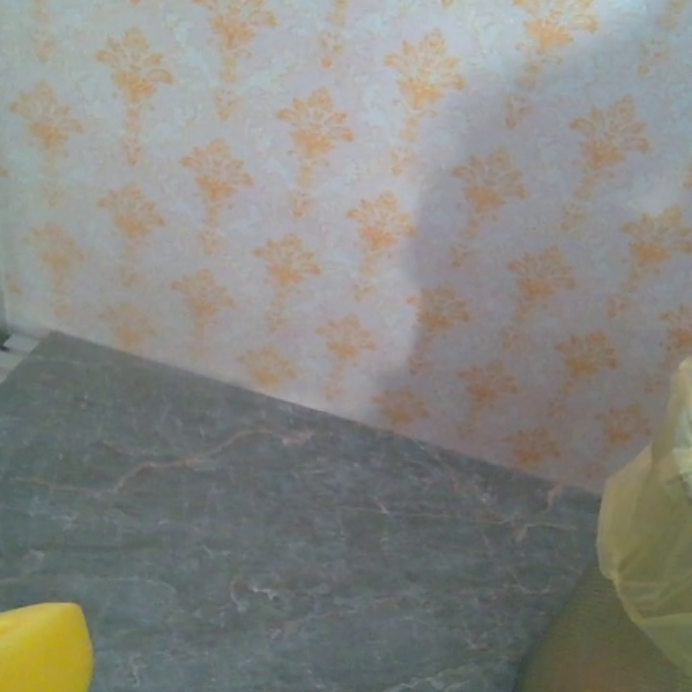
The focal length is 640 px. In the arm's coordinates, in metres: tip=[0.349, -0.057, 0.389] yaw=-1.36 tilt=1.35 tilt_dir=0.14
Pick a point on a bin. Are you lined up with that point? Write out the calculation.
Bin: at (635, 512)
Where the gripper would land, going straight down: below the picture
Gap right in the picture: about 0.174 m
Gap up in the picture: about 0.169 m
Picture right, in the arm's axes = (cos(yaw), sin(yaw)) = (cos(-1.36), sin(-1.36)) = (0.209, -0.978)
Picture up, in the arm's axes = (-sin(yaw), cos(yaw)) = (0.978, 0.209)
Move = gap right * picture right + gap up * picture up = 0.174 * (0.209, -0.978) + 0.169 * (0.978, 0.209) = (0.202, -0.135) m
New position = tip + move = (0.349, -0.057) + (0.202, -0.135) = (0.551, -0.192) m
Distance to move = sqrt(0.202^2 + (-0.135)^2) = 0.243 m
Lined up (within 0.02 m)? 0.243 >= 0.02, so no
